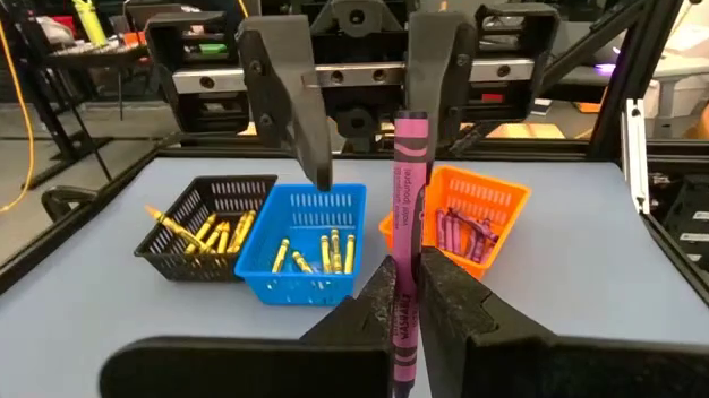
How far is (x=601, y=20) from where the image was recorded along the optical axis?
1.475 feet

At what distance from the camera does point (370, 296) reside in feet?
0.239

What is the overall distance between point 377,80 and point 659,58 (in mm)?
481

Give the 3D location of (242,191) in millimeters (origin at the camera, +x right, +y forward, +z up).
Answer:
(-148, 485, 10)

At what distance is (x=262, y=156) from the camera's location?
0.616 meters

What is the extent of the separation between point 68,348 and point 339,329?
0.395 meters

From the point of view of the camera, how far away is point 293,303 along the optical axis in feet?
1.169

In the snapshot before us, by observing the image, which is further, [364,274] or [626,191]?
[626,191]

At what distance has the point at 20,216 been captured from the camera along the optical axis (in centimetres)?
198.8

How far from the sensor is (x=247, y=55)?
0.497 feet

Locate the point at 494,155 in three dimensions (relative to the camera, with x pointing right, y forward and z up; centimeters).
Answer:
(21.8, 57.1, 6.8)

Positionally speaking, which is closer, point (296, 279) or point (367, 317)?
point (367, 317)

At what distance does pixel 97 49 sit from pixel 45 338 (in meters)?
1.997

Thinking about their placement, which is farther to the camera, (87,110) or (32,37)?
(87,110)

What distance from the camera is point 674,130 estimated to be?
4.377 ft

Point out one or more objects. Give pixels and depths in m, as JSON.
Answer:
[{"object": "purple crayon", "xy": [407, 233], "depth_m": 0.095}]

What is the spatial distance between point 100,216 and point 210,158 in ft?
0.605

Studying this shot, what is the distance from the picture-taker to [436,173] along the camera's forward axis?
454 millimetres
